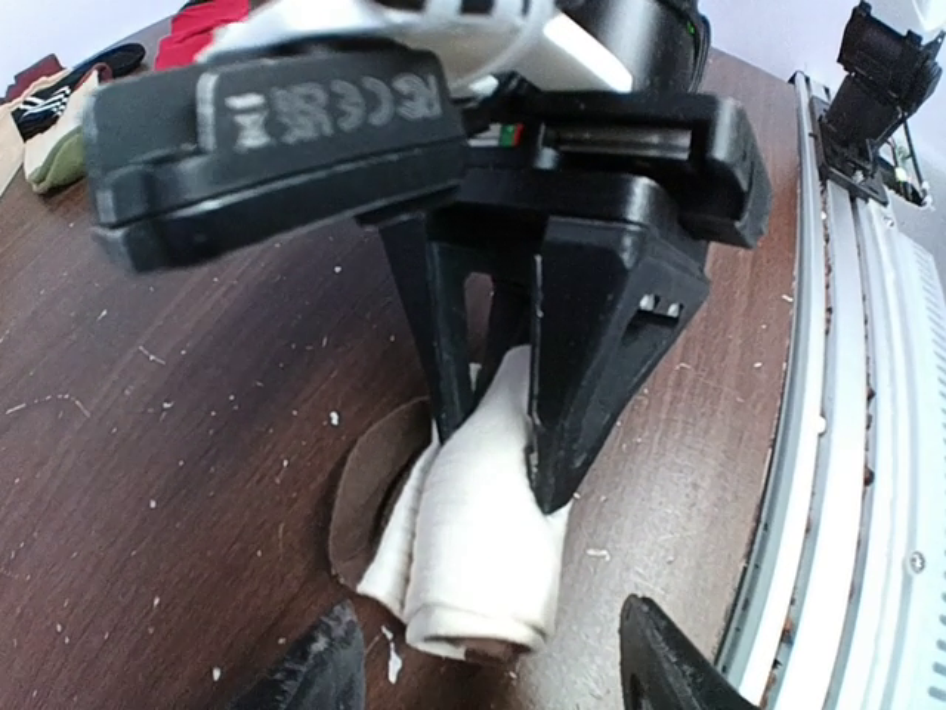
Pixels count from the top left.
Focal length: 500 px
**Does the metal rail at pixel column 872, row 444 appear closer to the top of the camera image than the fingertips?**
yes

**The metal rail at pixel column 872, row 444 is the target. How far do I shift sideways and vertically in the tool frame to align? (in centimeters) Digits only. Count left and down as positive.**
-18.1, 2.4

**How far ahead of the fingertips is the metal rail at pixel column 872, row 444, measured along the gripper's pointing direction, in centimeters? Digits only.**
9.4

